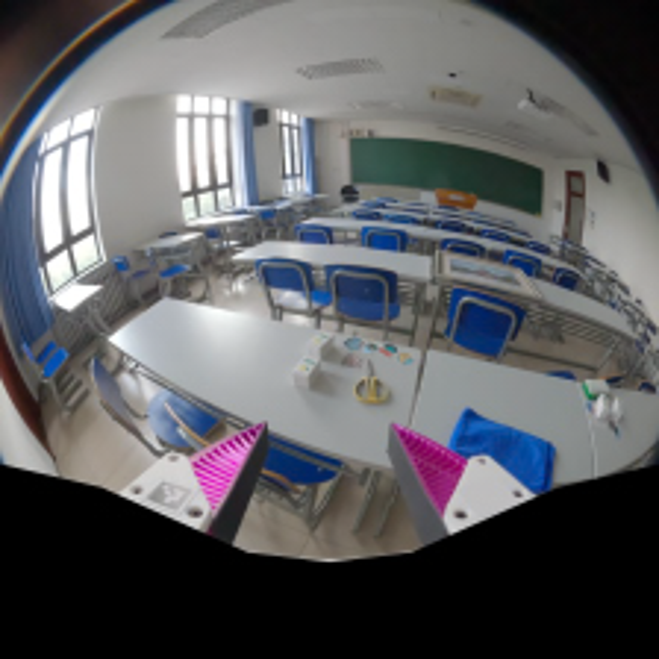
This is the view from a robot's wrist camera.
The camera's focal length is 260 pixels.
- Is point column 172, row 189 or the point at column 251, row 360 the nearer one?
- the point at column 251, row 360
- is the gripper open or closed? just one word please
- open
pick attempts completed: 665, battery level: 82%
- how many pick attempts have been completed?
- 665 pick attempts have been completed.
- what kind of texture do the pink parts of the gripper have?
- they have a ribbed texture with rows of thin ridges.
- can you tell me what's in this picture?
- it's a fisheye view of a classroom with long pale tables, blue chairs, a chalkboard at the front, and a gripper near a table holding scissors, small white boxes and a blue cloth.
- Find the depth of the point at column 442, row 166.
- 511cm
